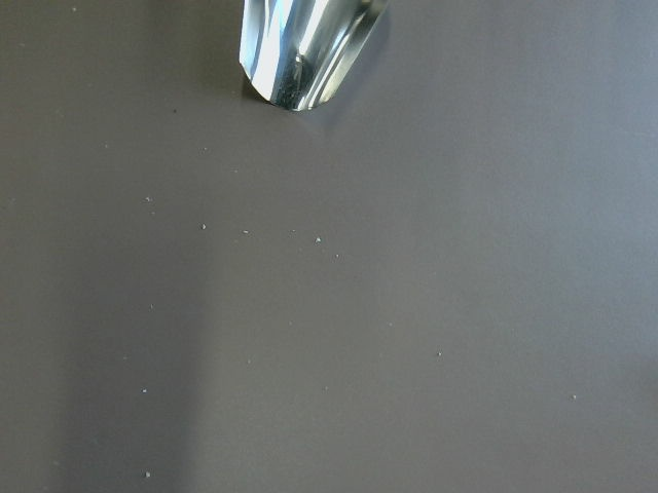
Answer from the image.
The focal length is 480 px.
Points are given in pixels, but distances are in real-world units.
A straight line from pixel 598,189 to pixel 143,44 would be 13.9 inches long.
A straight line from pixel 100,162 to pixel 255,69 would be 5.0 inches long.
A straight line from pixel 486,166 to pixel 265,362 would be 8.6 inches long.
